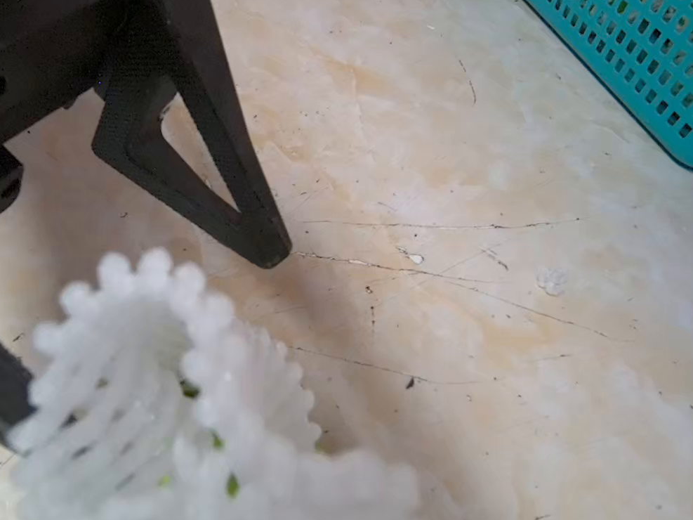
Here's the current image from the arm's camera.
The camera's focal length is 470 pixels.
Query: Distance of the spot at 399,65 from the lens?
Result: about 375 millimetres
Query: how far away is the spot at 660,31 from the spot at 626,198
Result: about 102 millimetres
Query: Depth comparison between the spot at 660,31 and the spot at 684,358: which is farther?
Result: the spot at 660,31
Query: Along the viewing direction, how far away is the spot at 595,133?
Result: about 382 millimetres
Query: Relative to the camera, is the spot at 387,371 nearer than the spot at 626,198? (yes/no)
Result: yes
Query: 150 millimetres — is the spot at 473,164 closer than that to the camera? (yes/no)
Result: no
